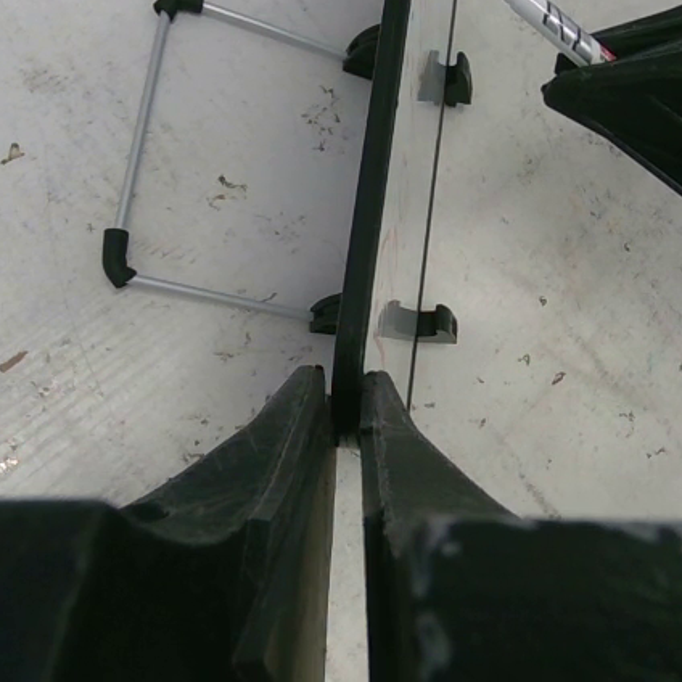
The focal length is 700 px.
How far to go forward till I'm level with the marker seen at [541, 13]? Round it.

about 15 cm

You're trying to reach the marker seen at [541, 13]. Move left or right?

right

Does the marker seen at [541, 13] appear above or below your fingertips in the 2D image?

above

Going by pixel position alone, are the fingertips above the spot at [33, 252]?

no

